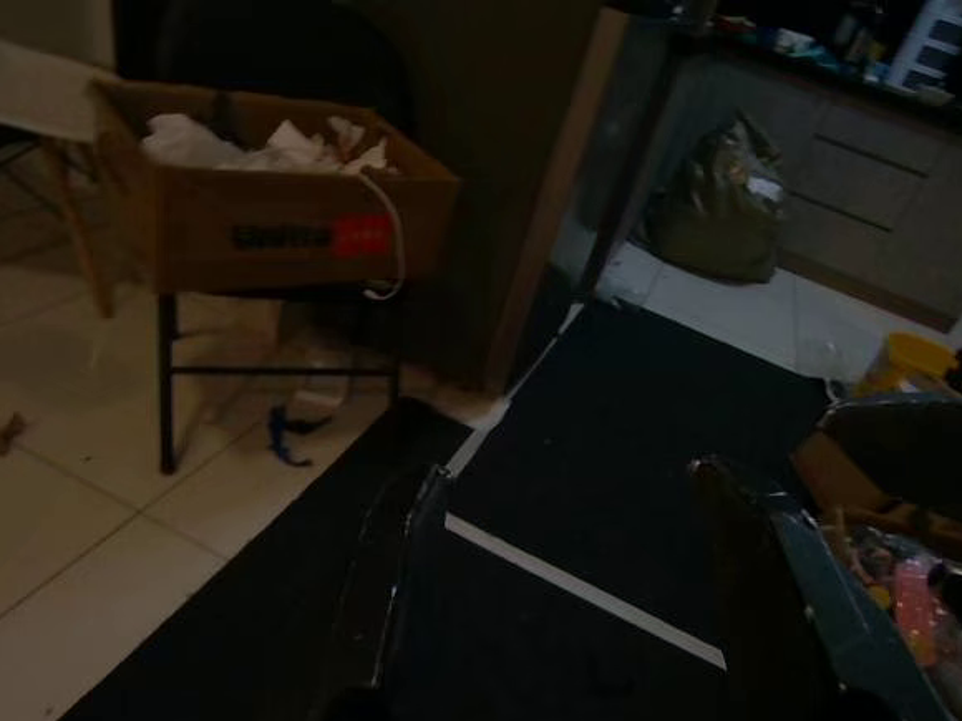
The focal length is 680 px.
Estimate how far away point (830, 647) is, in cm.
6.8
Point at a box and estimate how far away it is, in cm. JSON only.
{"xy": [206, 227], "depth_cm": 85.9}
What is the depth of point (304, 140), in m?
0.990
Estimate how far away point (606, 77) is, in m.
1.121
